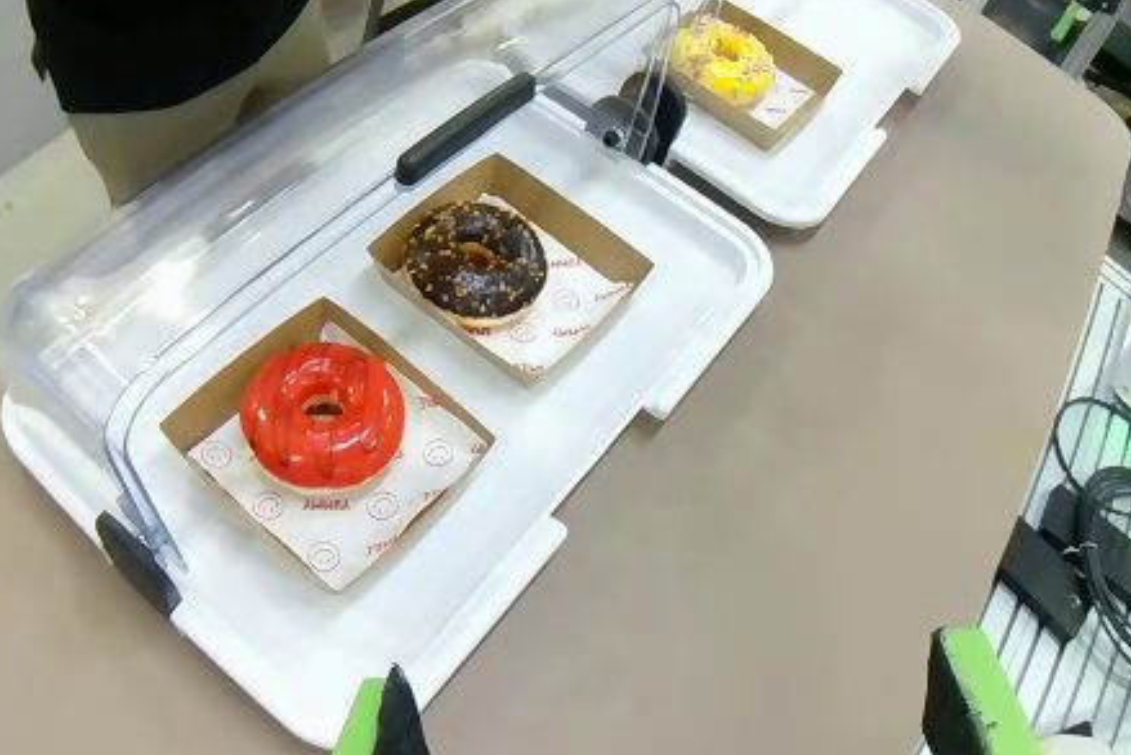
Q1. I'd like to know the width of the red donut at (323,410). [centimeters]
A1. About 9.1cm.

